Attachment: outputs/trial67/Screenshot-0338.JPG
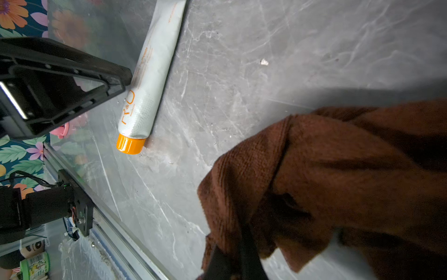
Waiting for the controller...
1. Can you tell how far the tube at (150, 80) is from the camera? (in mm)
168 millimetres.
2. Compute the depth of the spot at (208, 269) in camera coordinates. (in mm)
59 millimetres.
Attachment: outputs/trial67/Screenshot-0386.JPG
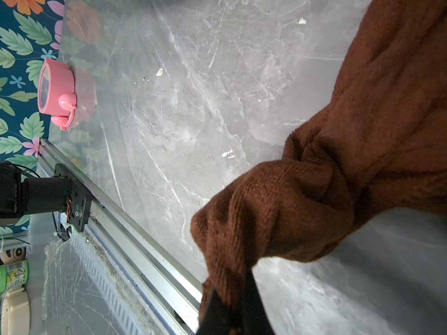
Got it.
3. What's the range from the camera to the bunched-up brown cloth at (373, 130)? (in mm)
96 millimetres.
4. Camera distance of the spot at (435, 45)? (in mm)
87 millimetres.
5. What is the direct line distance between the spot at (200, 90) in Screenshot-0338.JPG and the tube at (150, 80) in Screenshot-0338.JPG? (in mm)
61 millimetres.
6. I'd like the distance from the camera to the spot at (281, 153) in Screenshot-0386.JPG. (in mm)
144 millimetres.
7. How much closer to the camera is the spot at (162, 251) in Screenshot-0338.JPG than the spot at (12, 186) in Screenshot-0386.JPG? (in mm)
117 millimetres.
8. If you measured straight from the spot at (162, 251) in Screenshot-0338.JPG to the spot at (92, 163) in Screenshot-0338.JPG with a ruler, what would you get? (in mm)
237 millimetres.
